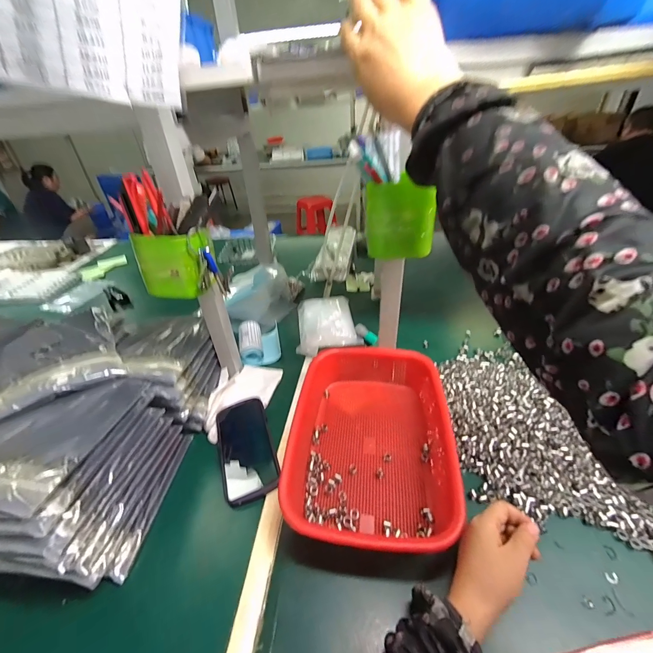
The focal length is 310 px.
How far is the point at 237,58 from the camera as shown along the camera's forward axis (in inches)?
14.58

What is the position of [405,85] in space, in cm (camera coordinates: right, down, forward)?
(6.3, -19.0, 24.3)

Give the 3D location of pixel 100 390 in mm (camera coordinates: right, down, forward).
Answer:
(-308, 87, 419)

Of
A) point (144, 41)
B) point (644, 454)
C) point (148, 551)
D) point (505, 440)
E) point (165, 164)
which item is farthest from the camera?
point (148, 551)

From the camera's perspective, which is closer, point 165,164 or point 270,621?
point 270,621

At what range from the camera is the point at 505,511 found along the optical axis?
32.6cm

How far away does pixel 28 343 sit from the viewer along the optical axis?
18.45 inches

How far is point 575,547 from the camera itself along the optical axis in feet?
1.17

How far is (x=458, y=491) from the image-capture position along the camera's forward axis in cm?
34.6

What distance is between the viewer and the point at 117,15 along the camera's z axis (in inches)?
11.49

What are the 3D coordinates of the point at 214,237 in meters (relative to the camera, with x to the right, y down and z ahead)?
(-0.612, -0.488, 1.691)

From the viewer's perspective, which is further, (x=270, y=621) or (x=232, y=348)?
(x=232, y=348)

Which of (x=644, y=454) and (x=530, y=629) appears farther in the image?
(x=530, y=629)

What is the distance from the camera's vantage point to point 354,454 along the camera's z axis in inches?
17.65

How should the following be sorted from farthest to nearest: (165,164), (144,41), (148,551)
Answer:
(148,551), (165,164), (144,41)

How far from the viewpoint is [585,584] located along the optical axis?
33.0 cm

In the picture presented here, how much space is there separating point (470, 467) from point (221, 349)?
17.93 inches

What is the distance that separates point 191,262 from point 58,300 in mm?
912

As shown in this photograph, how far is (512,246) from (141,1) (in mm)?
404

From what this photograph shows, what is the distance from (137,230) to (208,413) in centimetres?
30.2

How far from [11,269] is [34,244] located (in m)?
0.32

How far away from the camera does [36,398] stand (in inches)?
15.14

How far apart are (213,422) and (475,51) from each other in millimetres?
613
